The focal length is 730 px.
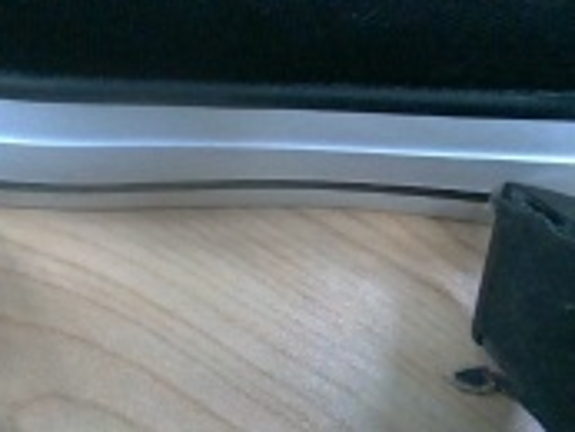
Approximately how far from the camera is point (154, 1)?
0.253ft

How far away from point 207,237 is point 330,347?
0.024 metres

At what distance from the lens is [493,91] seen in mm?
93

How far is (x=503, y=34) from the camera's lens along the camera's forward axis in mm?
87

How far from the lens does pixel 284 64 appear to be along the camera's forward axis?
3.40 inches

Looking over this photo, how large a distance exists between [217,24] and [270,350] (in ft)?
0.154

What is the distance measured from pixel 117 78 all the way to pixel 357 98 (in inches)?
1.13

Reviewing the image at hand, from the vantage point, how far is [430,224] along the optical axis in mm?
118

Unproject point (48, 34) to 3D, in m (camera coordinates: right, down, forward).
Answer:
(-0.027, -0.021, 0.078)

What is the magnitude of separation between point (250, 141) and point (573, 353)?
0.136 ft

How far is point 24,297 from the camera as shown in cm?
10.0

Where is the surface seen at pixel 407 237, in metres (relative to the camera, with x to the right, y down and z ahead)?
(0.017, 0.003, 0.116)

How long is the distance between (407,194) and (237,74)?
3.6cm

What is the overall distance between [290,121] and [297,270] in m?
0.028

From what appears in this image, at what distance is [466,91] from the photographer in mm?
93

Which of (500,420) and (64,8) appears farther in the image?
(500,420)

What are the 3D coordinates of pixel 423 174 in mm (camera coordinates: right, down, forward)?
(17, -6, 101)

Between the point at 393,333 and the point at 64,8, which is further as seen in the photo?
the point at 393,333

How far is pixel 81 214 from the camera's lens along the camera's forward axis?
0.107 metres

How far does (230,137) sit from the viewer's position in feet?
0.296

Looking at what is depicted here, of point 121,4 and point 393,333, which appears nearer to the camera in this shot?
point 121,4
